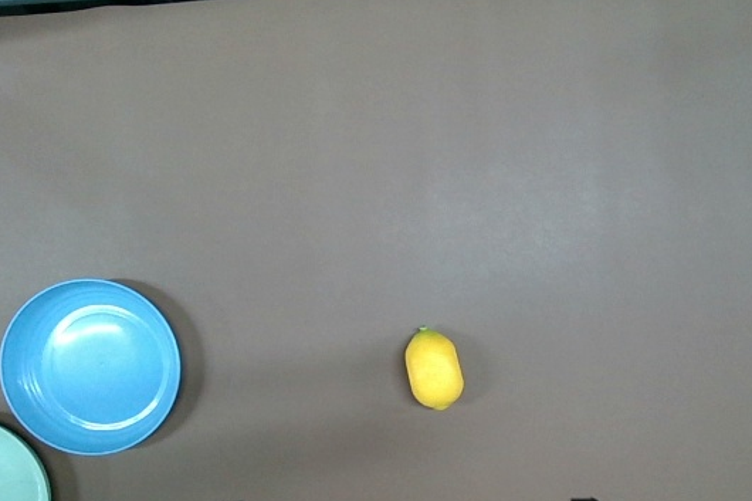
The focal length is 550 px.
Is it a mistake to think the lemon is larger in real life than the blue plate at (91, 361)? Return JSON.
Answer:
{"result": "yes"}
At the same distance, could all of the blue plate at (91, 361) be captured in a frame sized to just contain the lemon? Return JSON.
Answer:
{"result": "no"}
